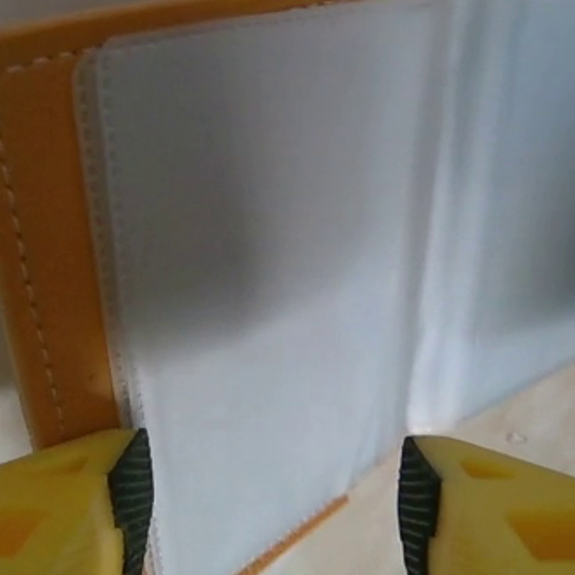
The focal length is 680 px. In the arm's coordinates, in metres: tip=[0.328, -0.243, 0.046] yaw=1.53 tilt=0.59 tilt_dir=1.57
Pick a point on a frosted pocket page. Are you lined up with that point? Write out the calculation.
Frosted pocket page: pixel (265, 283)
Spot straight below the gripper: (216, 398)
Offset right in the image ~ 0.010 m
Offset up in the image ~ 0.017 m
Image right, in the arm's axes = (cos(yaw), sin(yaw)) = (cos(1.53), sin(1.53)) = (0.041, 0.999)
Image up, in the arm's axes = (-sin(yaw), cos(yaw)) = (-0.999, 0.041)
Move = offset right * image right + offset up * image up = 0.010 * (0.041, 0.999) + 0.017 * (-0.999, 0.041) = (-0.017, 0.011) m
Goal = tip + move = (0.328, -0.243) + (-0.017, 0.011) = (0.311, -0.232) m
Length of the move = sqrt((-0.017)**2 + 0.011**2) = 0.02025 m
Lined up (within 0.02 m)? 0.02025 >= 0.02, so no
